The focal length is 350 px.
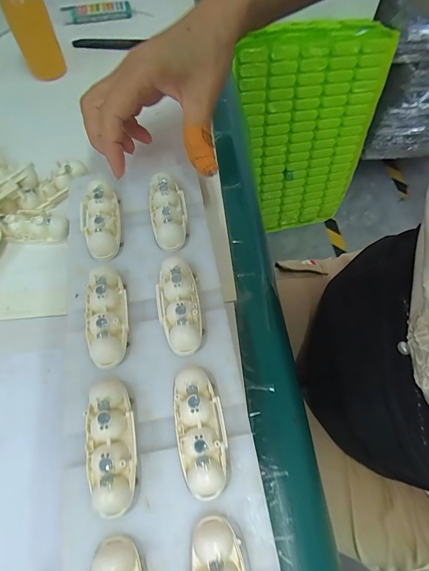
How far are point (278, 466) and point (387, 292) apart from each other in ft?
0.568

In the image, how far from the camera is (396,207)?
135.4 centimetres

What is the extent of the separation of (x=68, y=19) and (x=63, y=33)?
25 mm

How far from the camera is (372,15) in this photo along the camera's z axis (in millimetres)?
866

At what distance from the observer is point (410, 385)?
0.254 metres

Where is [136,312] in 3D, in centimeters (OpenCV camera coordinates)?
(-5.0, 1.7, 21.9)

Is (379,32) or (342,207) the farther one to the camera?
(342,207)

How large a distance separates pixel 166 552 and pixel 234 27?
1.044 feet

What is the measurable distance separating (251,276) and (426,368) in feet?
0.417

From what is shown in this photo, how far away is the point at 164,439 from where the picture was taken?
18.5 centimetres

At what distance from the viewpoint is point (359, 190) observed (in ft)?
4.644

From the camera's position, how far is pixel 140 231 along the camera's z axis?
246 mm

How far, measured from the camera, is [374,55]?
2.869 feet

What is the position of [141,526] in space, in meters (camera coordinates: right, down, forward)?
(-0.035, 0.115, 0.165)

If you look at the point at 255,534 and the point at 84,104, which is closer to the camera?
the point at 255,534

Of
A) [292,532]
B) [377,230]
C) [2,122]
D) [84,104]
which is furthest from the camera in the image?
[377,230]

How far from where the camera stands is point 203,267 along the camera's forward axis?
235 mm

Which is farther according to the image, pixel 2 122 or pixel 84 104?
pixel 2 122

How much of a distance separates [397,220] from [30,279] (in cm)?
134.5

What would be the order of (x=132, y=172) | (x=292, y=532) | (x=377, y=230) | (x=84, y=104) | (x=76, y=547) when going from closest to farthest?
1. (x=76, y=547)
2. (x=292, y=532)
3. (x=84, y=104)
4. (x=132, y=172)
5. (x=377, y=230)

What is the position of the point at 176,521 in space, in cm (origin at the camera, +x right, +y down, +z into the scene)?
(-1.8, 11.3, 16.4)

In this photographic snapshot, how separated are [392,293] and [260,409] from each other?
0.155 metres

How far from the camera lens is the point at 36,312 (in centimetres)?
23.7
